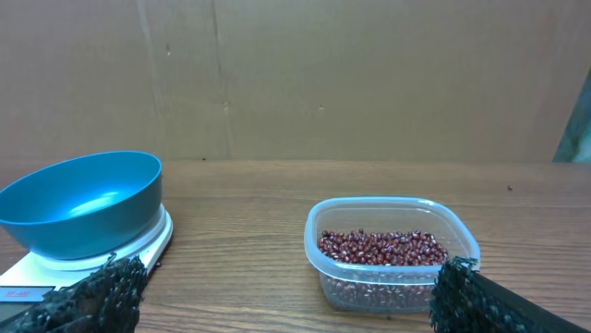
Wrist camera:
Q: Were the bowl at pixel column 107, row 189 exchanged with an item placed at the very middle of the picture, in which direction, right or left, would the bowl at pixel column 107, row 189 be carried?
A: right
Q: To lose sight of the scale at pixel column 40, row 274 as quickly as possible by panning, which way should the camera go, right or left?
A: right
